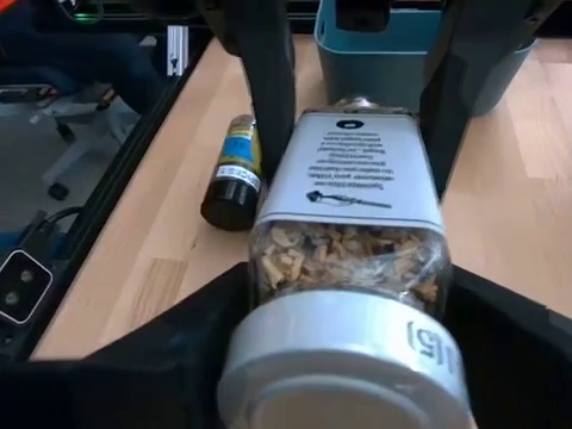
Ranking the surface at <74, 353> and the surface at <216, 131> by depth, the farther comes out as the surface at <216, 131>.
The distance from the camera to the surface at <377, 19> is 20.5 centimeters.
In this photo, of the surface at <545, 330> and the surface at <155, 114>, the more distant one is the surface at <155, 114>.
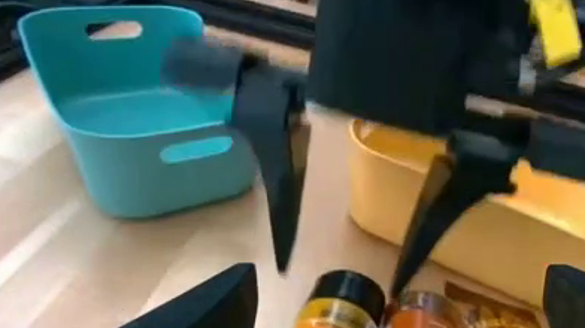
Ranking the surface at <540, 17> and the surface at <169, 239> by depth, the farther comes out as the surface at <169, 239>.
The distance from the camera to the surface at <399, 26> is 15.4 centimeters.
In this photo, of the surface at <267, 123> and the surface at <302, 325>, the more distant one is the surface at <302, 325>.
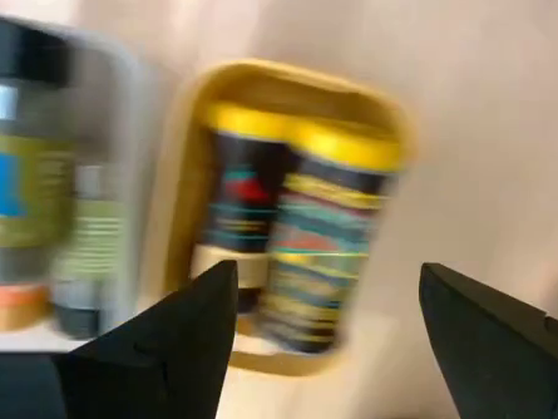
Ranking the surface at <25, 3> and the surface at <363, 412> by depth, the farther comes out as the surface at <363, 412>.
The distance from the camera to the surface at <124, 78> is 22.4 centimeters.
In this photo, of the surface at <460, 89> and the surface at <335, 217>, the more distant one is the surface at <460, 89>.
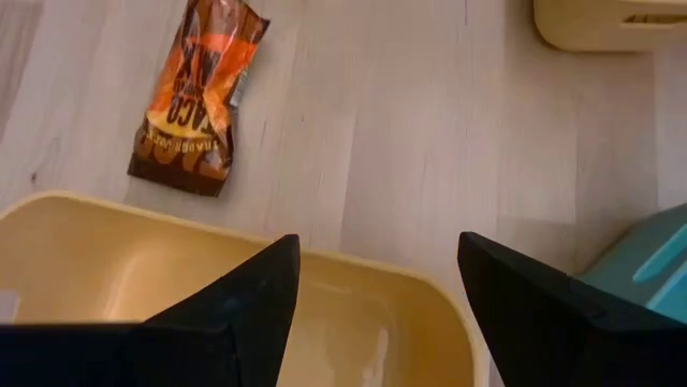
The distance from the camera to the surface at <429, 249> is 21.1 centimeters.
